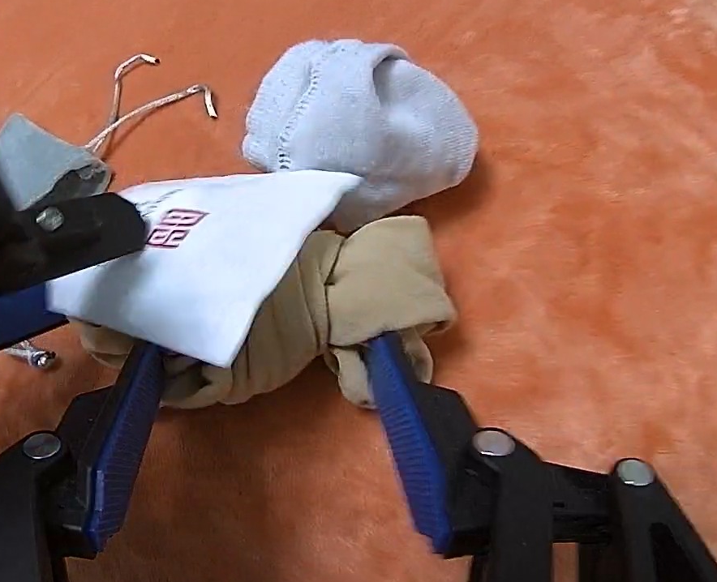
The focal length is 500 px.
> Along the viewing direction, how far away is the knotted beige stocking at pixel column 345, row 303 in centimetres?
12.5
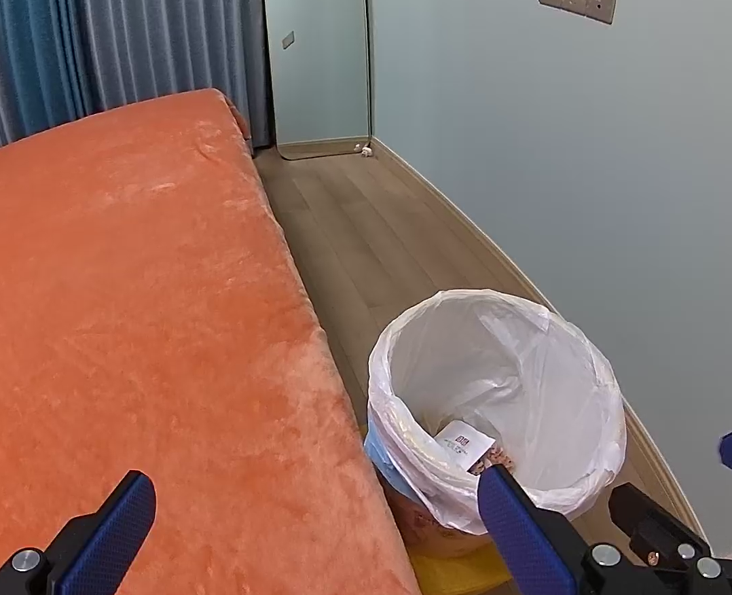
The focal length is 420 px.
> Along the viewing direction, how far away is the orange plush bedspread at pixel column 54, row 385 in centimetres?
34.4
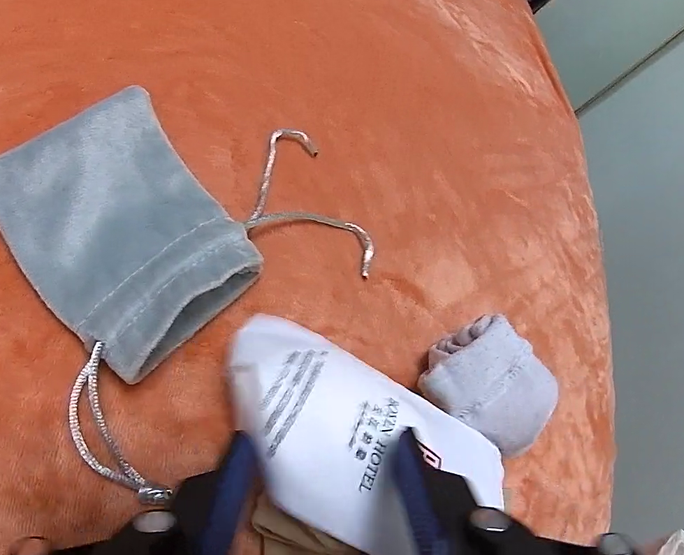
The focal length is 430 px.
> Along the viewing direction, how far away is the surface at column 562, row 10 in centimetres?
133.0
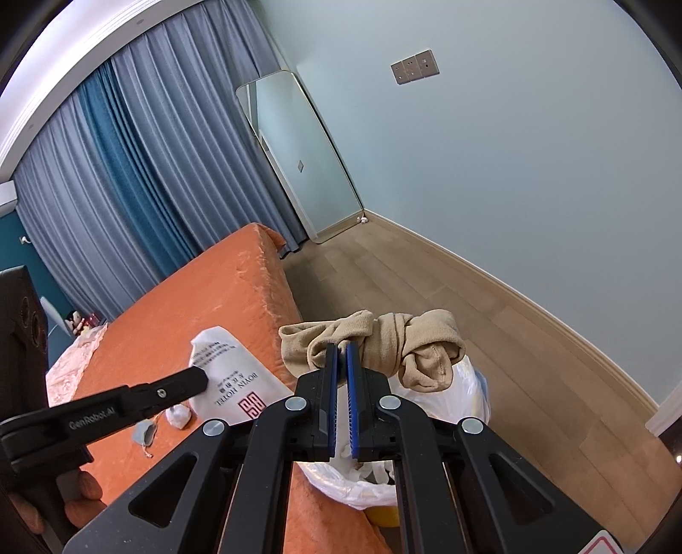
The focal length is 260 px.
> Along the viewing direction, how far away is the knotted beige stocking at pixel column 409, row 341 in centimetres?
12.7
